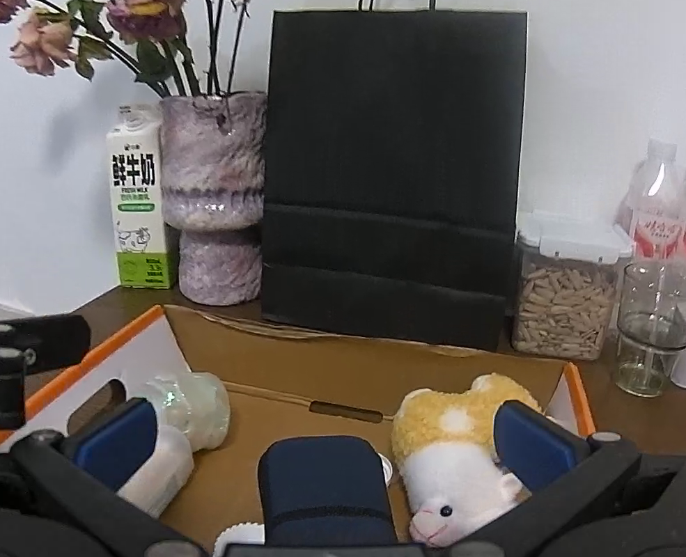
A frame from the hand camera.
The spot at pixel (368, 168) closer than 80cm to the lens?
yes
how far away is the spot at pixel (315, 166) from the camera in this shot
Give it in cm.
That's 50.5cm.
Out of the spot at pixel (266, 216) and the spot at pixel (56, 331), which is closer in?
Going with the spot at pixel (56, 331).
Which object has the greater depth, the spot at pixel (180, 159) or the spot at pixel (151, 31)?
The more distant is the spot at pixel (180, 159).
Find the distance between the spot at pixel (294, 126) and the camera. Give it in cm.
Approximately 49.8cm.
